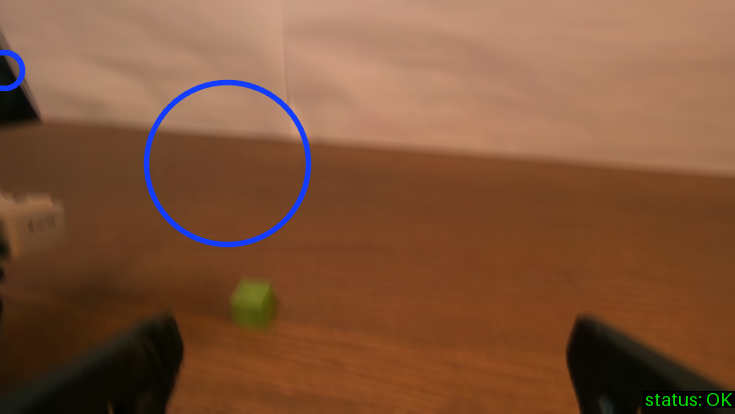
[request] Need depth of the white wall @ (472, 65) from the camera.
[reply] 563 millimetres
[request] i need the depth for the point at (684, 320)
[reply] 328 millimetres
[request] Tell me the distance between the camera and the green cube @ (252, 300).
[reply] 306 millimetres
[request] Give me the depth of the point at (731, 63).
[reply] 507 millimetres
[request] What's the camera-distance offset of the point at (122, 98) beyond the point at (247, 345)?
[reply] 379 millimetres
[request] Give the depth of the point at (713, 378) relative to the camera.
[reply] 281 millimetres
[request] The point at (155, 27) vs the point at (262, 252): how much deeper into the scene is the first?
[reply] 205 millimetres
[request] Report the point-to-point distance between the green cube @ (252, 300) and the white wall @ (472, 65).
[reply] 444 millimetres
